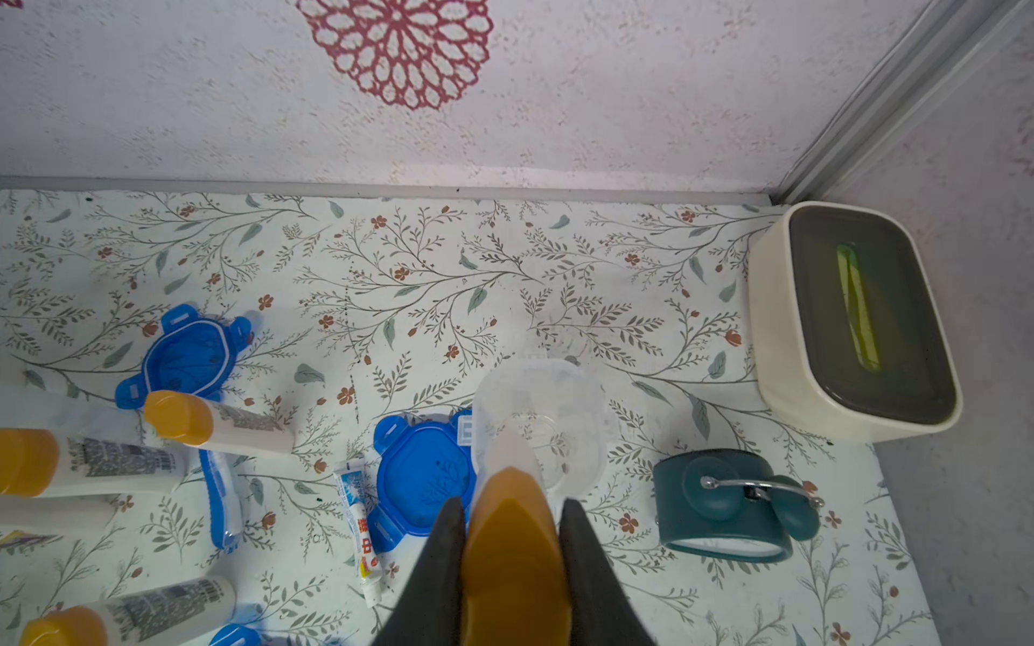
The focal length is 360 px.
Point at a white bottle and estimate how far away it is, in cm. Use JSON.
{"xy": [191, 420], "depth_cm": 23.0}
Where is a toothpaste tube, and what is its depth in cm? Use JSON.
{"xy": [350, 472], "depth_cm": 32.1}
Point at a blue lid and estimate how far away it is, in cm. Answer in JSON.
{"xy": [191, 359], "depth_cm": 36.8}
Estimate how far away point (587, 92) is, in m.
0.384
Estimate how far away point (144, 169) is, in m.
0.482
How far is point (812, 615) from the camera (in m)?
0.285
